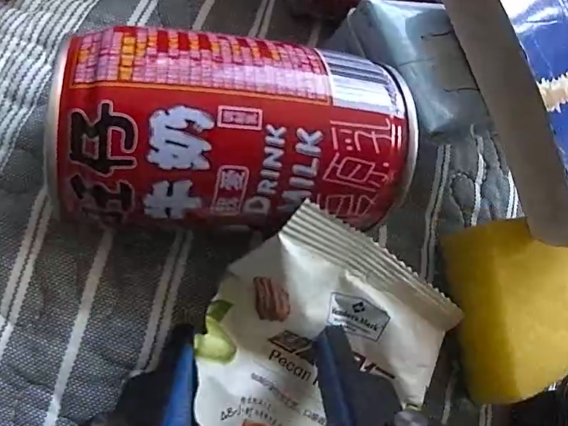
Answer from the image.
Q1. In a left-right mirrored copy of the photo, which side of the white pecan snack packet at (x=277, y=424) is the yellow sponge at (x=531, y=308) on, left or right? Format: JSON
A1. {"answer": "left"}

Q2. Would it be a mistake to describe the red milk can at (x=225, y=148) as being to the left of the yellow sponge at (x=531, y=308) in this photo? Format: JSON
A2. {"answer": "no"}

